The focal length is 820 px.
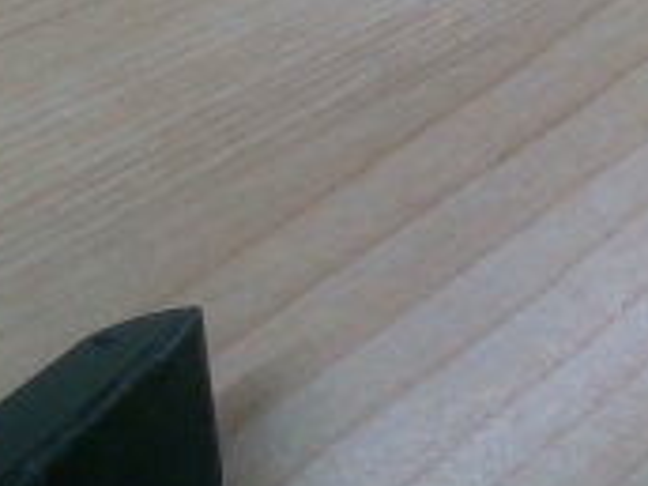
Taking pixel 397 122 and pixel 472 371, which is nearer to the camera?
pixel 472 371

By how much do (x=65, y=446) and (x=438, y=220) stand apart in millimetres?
61

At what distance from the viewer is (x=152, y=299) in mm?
114

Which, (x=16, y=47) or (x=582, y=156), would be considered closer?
(x=582, y=156)

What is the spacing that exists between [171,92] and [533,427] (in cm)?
7.4

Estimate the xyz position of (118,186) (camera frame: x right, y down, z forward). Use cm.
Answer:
(-2.8, -0.8, 12.4)

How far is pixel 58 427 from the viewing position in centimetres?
6.8

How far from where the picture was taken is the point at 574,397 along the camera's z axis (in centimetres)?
9.7

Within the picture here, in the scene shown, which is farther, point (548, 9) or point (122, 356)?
point (548, 9)

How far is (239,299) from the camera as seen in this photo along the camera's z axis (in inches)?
4.41

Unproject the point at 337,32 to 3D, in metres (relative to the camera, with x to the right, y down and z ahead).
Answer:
(0.003, -0.033, 0.132)

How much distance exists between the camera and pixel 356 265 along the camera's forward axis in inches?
4.39

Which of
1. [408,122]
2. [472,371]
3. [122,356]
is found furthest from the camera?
[408,122]

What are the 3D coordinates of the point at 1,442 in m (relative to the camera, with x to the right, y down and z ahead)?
(-0.023, 0.015, 0.066)

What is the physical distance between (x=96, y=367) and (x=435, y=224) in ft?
0.170

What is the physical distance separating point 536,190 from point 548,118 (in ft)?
0.041

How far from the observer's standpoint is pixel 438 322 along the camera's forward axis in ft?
0.345

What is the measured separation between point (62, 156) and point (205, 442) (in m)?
0.060

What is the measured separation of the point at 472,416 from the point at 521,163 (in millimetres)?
38

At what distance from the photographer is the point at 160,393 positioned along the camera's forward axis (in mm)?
78

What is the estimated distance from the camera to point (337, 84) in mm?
127

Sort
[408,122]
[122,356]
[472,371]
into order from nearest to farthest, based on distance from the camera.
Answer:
1. [122,356]
2. [472,371]
3. [408,122]

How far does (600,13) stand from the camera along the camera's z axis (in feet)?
0.413
